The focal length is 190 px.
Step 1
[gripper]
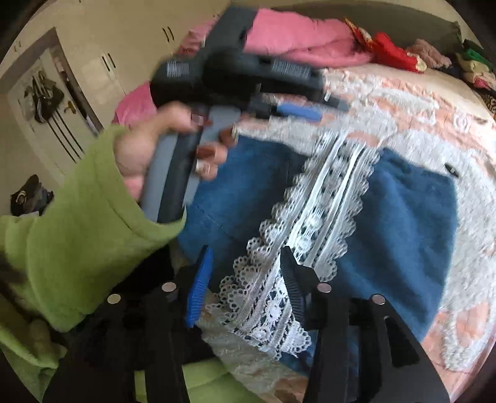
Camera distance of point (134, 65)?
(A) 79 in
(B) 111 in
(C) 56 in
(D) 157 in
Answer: (C) 56 in
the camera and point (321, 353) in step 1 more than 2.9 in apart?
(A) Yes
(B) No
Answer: (B) No
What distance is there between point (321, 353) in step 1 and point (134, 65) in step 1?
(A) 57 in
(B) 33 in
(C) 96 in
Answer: (C) 96 in
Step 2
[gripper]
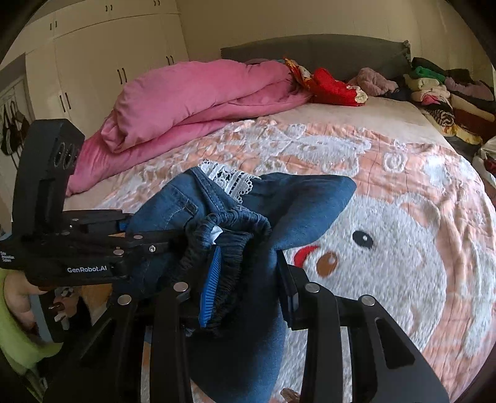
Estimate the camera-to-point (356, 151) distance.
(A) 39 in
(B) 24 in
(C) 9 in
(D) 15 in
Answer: (D) 15 in
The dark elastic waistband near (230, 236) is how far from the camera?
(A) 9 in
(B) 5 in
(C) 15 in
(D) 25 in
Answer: (B) 5 in
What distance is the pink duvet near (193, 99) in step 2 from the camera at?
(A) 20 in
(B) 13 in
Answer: (A) 20 in
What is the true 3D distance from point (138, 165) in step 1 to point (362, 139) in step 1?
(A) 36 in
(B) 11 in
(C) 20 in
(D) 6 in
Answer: (B) 11 in
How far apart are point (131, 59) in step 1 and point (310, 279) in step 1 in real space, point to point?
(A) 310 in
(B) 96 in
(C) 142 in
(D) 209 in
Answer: (B) 96 in
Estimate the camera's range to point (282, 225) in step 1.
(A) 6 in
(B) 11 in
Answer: (A) 6 in
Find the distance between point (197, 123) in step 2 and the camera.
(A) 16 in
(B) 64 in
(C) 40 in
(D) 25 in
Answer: (D) 25 in
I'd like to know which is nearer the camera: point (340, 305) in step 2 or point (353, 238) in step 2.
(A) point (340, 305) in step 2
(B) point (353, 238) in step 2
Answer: (A) point (340, 305) in step 2
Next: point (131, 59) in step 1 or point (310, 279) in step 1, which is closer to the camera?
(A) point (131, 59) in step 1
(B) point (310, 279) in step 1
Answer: (B) point (310, 279) in step 1
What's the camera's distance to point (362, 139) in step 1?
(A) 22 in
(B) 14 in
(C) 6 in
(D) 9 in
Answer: (D) 9 in
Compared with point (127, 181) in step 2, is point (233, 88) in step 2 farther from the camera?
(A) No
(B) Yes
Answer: (B) Yes
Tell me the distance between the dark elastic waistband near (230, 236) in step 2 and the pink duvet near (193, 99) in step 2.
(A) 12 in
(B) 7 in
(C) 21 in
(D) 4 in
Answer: (C) 21 in
